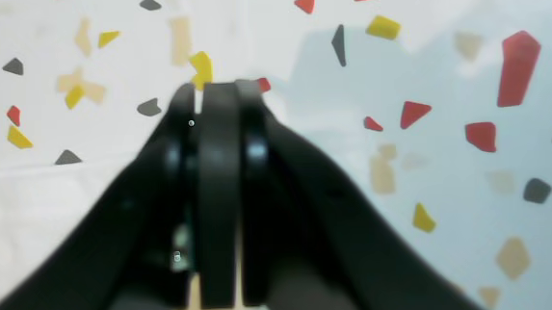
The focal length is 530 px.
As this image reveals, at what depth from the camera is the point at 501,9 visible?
151mm

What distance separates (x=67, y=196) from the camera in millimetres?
190

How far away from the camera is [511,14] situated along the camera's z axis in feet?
0.496

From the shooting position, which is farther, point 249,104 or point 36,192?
point 36,192

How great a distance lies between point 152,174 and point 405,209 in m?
0.094

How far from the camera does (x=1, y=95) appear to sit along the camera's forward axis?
7.73 inches

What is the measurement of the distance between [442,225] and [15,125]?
155 mm

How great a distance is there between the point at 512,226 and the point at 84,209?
0.139 m

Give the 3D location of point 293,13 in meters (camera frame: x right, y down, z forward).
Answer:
(0.005, -0.045, 0.166)

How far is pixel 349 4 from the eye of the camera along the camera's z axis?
6.37 inches

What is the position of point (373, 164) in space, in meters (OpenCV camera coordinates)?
(0.028, 0.002, 0.161)

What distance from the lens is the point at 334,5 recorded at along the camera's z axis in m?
0.163

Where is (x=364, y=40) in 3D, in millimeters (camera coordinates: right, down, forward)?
(26, -35, 161)

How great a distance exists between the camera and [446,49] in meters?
0.155

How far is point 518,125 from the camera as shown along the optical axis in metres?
0.152

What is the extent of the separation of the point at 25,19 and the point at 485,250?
6.96 inches

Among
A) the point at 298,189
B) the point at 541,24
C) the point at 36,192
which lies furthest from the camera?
the point at 36,192

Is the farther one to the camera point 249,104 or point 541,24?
point 541,24

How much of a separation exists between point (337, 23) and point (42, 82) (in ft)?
0.365

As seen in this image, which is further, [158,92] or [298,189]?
[158,92]

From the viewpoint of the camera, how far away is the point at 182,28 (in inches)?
6.94

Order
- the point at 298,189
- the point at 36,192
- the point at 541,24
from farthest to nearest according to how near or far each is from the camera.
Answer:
1. the point at 36,192
2. the point at 541,24
3. the point at 298,189

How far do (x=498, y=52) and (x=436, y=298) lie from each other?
107 mm
